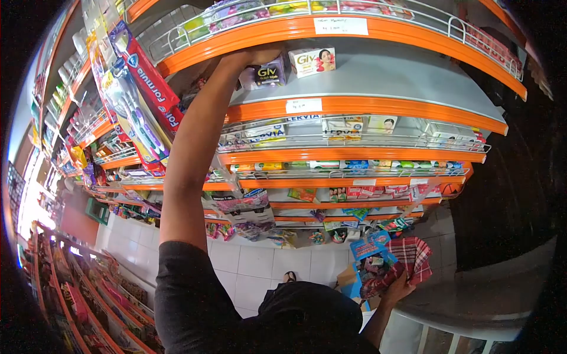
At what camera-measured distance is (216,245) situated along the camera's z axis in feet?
4.608

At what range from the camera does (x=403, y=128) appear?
421mm

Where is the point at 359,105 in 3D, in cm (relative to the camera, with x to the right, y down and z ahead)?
(13.5, -13.8, 29.7)

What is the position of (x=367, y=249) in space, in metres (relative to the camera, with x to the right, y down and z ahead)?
(0.488, 0.419, 0.949)

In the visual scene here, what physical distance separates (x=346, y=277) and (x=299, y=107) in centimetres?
99.7

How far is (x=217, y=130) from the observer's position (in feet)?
0.910

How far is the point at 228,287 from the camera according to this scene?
1260mm

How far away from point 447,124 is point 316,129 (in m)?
0.376

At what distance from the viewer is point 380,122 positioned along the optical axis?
0.393m

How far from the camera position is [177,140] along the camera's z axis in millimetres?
233

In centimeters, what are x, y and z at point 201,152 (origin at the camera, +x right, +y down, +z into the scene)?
(-12.8, -4.1, 25.3)

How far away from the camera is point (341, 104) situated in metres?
0.303

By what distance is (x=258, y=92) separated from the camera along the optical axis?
339 millimetres

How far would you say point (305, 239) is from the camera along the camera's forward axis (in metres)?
1.294
